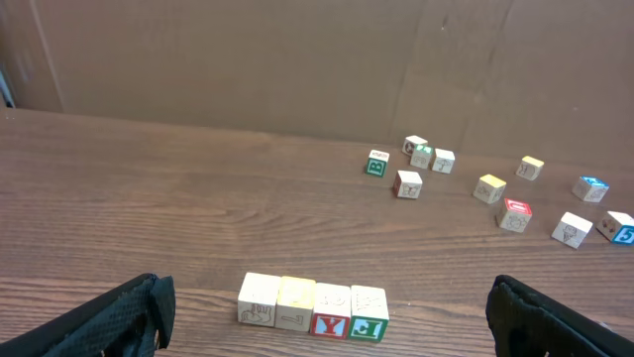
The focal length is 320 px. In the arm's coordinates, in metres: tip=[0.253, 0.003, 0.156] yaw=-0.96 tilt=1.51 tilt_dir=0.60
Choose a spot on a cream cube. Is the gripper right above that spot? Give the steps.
Cream cube: at (573, 227)
Spot straight below the gripper: below the picture
Error right in the picture ≈ 0.345 m
Error up in the picture ≈ 0.253 m
Picture right, in the arm's axes = (cos(yaw), sin(yaw)) = (cos(-0.96), sin(-0.96)) = (0.574, -0.819)
Picture up, in the arm's axes = (-sin(yaw), cos(yaw)) = (0.819, 0.574)
Move = error right · picture right + error up · picture up = 0.345 · (0.574, -0.819) + 0.253 · (0.819, 0.574) = (0.405, -0.137) m
New position = tip + move = (0.253, 0.003) + (0.405, -0.137) = (0.658, -0.134) m
Distance to move = √(0.405² + (-0.137)²) = 0.428 m
Lined up (within 0.02 m)? 0.428 ≥ 0.02, so no
